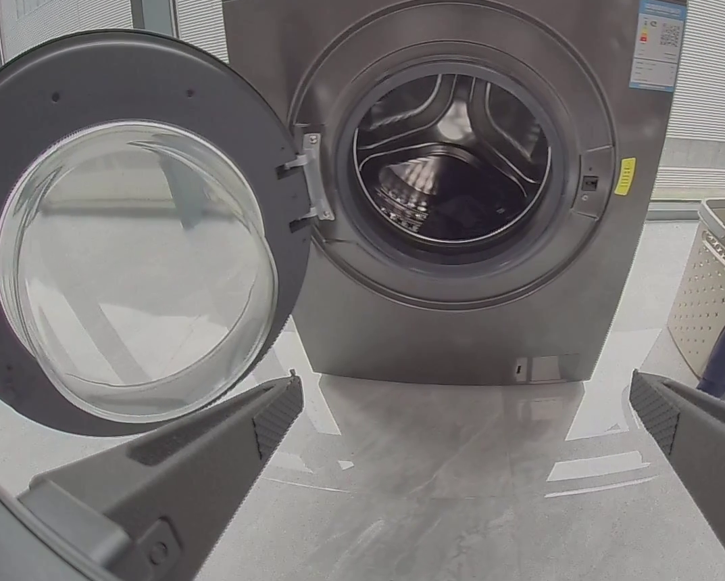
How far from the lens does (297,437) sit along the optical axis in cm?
70.2

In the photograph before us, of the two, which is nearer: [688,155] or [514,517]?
[514,517]

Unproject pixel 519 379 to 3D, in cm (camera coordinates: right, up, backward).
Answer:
(30.4, -19.2, -66.8)

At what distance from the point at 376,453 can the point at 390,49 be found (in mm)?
655

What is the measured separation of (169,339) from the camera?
0.416m

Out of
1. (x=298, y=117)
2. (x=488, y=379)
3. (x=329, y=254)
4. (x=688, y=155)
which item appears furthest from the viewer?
(x=688, y=155)

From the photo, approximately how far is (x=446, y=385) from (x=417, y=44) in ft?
2.069

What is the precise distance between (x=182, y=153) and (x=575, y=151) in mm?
450

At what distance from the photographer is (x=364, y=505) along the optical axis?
1.921ft

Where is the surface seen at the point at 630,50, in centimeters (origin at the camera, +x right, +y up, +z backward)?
(29.2, 26.2, -25.4)

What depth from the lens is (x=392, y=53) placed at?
34.8 cm

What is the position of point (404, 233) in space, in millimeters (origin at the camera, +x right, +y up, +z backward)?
(68, 93, -581)

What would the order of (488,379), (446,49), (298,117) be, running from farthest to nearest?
(488,379) → (298,117) → (446,49)

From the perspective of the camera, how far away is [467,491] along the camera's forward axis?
0.566 metres

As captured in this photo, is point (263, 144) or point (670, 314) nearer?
point (263, 144)

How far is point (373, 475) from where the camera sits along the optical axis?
0.623 meters

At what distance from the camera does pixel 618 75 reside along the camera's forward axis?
0.910 feet

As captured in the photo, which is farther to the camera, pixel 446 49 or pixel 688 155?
pixel 688 155

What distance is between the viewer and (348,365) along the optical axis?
2.437ft

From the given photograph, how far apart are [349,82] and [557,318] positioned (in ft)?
1.604

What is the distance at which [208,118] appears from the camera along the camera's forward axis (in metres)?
0.334

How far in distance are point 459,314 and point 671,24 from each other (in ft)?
1.719

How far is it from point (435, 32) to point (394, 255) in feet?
1.055
